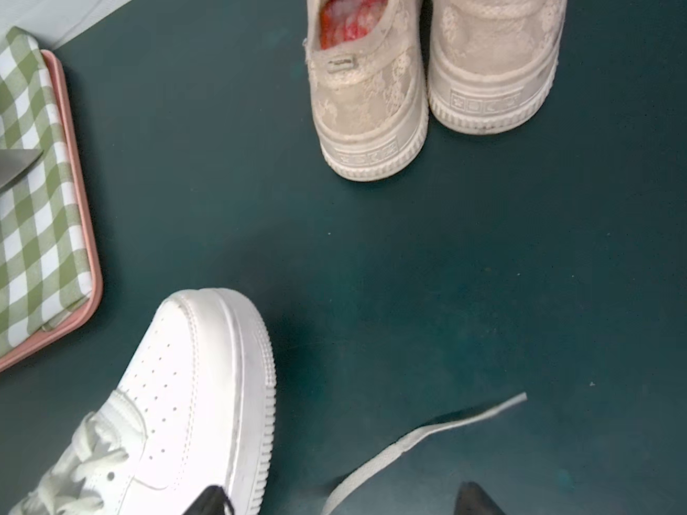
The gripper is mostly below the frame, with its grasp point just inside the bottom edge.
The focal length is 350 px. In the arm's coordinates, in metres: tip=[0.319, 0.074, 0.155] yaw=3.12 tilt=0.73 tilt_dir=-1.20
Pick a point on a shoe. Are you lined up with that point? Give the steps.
Shoe: at (497, 39)
Going straight down, the gripper lands at: (401, 438)
Offset right in the image ≈ 0.067 m
Offset up in the image ≈ 0.205 m
Image right, in the arm's axes = (cos(yaw), sin(yaw)) = (cos(3.12), sin(3.12)) = (-1.000, 0.022)
Image up, in the arm's axes = (-sin(yaw), cos(yaw)) = (-0.022, -1.000)
Move = offset right × image right + offset up × image up = 0.067 × (-1.000, 0.022) + 0.205 × (-0.022, -1.000) = (-0.072, -0.204) m
New position = tip + move = (0.319, 0.074) + (-0.072, -0.204) = (0.247, -0.130) m
Length of the move = √((-0.072)² + (-0.204)²) = 0.216 m
Lined up (within 0.02 m)? 0.216 ≥ 0.02, so no
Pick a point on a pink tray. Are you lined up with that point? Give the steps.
Pink tray: at (42, 338)
Going straight down, the gripper lands at: (401, 438)
Offset right in the image ≈ -0.320 m
Offset up in the image ≈ 0.068 m
Image right, in the arm's axes = (cos(yaw), sin(yaw)) = (cos(3.12), sin(3.12)) = (-1.000, 0.022)
Image up, in the arm's axes = (-sin(yaw), cos(yaw)) = (-0.022, -1.000)
Move = offset right × image right + offset up × image up = -0.320 × (-1.000, 0.022) + 0.068 × (-0.022, -1.000) = (0.319, -0.075) m
New position = tip + move = (0.319, 0.074) + (0.319, -0.075) = (0.638, -0.001) m
Length of the move = √(0.319² + (-0.075)²) = 0.328 m
Lined up (within 0.02 m)? 0.328 ≥ 0.02, so no
